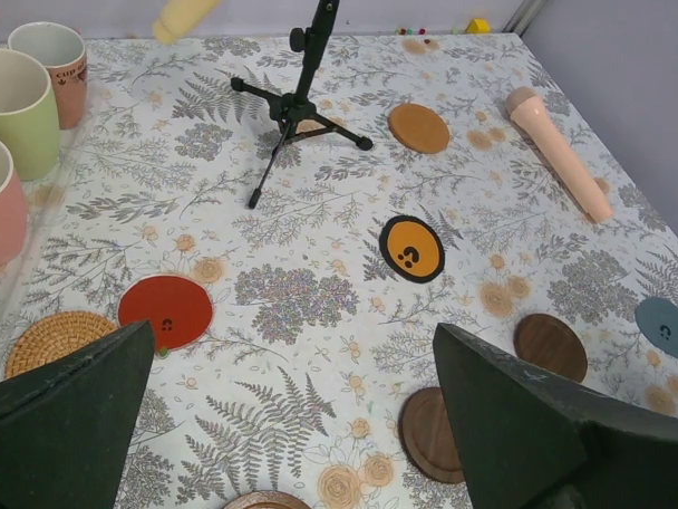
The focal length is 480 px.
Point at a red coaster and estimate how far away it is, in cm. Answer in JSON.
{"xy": [166, 300], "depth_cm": 45.7}
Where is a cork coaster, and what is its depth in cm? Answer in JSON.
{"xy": [416, 125], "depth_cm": 67.2}
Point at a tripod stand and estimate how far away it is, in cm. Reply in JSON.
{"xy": [291, 106], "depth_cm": 53.6}
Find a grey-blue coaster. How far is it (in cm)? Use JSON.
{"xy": [662, 320], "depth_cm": 61.2}
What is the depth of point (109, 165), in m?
0.517
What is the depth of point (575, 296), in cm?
59.6
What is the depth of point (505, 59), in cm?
82.3
